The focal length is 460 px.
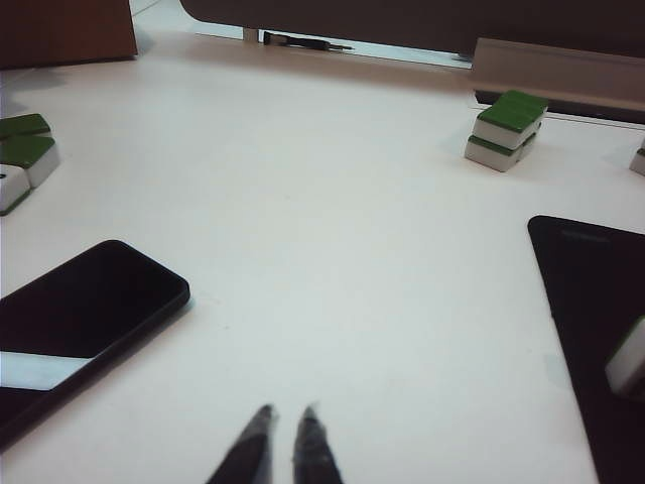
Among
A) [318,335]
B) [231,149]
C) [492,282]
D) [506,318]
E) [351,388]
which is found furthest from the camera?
[231,149]

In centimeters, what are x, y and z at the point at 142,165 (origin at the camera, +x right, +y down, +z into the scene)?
(-15.9, -6.5, 38.8)

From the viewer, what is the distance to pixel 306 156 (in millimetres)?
429

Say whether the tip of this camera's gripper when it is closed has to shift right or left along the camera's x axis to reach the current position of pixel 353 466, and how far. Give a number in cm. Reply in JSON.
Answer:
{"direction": "right", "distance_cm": 1.9}

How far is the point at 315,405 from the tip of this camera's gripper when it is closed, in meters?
0.140

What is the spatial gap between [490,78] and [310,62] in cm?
25.2

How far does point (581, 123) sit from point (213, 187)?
45.4cm

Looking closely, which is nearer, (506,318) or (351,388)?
(351,388)

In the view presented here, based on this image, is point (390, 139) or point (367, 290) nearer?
point (367, 290)

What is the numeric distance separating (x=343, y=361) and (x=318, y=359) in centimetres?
1.3

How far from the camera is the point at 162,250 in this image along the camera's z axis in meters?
0.307

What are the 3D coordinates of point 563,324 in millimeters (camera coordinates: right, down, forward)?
(144, 50, 285)

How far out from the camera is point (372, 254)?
0.325m

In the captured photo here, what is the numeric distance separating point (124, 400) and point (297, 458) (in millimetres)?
88

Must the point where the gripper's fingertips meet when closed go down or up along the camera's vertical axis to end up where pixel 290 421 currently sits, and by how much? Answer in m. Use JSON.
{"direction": "down", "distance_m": 0.048}

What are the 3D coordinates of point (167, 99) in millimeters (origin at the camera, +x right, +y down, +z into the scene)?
(-177, -156, 499)

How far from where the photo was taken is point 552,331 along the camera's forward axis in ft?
0.928

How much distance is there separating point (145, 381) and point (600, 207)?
0.389m

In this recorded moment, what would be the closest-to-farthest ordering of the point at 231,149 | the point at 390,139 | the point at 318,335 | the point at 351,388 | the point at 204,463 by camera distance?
the point at 204,463, the point at 351,388, the point at 318,335, the point at 231,149, the point at 390,139

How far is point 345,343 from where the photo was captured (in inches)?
10.22

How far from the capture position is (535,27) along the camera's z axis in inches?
24.35

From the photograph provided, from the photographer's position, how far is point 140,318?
24.5 cm

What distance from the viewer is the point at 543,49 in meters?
0.614

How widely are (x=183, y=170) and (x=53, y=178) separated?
0.097m

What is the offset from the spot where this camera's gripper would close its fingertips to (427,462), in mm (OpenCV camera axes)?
(54, 62, 116)

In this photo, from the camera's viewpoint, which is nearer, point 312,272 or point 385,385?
point 385,385

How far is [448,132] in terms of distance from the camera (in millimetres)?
501
